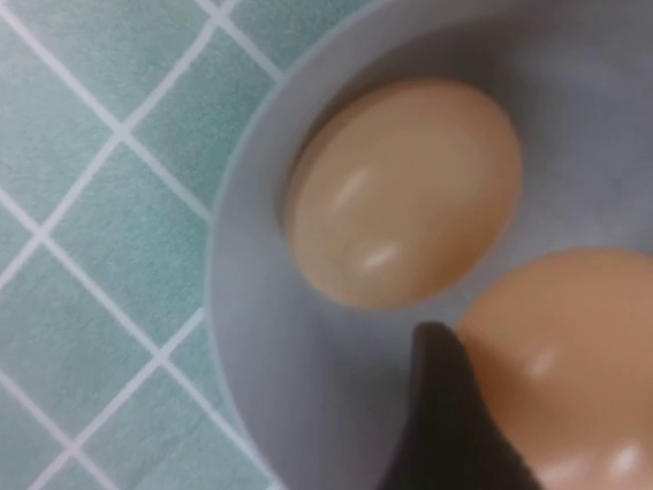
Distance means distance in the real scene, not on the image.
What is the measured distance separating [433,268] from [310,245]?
0.093 ft

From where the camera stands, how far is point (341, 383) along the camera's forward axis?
7.18 inches

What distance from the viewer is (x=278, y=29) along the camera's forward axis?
18.3 centimetres

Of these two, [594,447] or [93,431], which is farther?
[93,431]

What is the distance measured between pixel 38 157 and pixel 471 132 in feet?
0.417

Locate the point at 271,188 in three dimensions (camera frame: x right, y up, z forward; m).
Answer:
(-0.013, 0.013, 0.164)

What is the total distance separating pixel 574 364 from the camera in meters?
0.111

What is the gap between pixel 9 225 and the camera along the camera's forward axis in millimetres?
210

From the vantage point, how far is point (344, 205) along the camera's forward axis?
15.4 cm

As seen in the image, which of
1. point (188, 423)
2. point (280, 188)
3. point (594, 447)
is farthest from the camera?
point (188, 423)

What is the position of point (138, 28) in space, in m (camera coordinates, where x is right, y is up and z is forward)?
(-0.051, 0.059, 0.191)

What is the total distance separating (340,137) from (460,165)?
27 millimetres

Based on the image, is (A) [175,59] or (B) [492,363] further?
(A) [175,59]

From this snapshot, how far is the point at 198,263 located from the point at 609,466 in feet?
0.407

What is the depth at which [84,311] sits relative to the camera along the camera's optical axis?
0.689 ft

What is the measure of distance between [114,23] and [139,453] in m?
0.127

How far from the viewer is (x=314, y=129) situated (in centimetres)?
16.2

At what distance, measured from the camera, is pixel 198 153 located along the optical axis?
193 millimetres

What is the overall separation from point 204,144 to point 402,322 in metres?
0.073

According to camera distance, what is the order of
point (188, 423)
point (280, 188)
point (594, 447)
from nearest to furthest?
point (594, 447) → point (280, 188) → point (188, 423)

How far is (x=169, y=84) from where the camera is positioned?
0.629ft

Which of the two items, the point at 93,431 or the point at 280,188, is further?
the point at 93,431

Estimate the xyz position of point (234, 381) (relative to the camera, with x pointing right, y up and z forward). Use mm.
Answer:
(-20, -30, 155)
